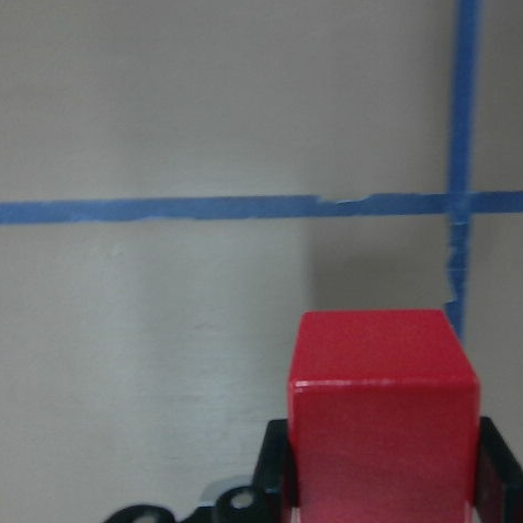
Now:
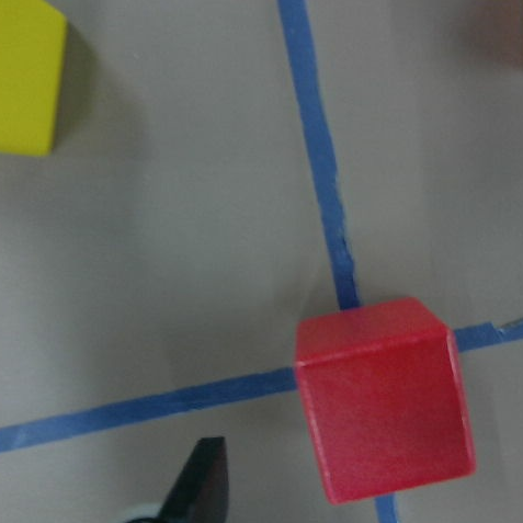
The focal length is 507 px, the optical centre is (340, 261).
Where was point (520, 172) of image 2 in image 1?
out of view
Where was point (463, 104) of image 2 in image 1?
out of view
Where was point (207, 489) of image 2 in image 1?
on the gripper
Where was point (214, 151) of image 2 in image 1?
out of view
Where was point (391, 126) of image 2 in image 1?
out of view
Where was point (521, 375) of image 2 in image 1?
out of view
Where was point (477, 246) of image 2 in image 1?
out of view
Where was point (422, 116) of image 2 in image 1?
out of view
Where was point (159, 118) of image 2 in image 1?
out of view
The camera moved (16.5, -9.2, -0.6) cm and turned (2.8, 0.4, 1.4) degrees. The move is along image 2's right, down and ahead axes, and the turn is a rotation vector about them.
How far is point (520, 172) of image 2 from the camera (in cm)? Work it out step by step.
Match in image 1: out of view, so can't triangulate
Estimated depth ≈ 25.1 cm
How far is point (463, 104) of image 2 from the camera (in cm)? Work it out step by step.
Match in image 1: out of view, so can't triangulate
Estimated depth ≈ 24.5 cm
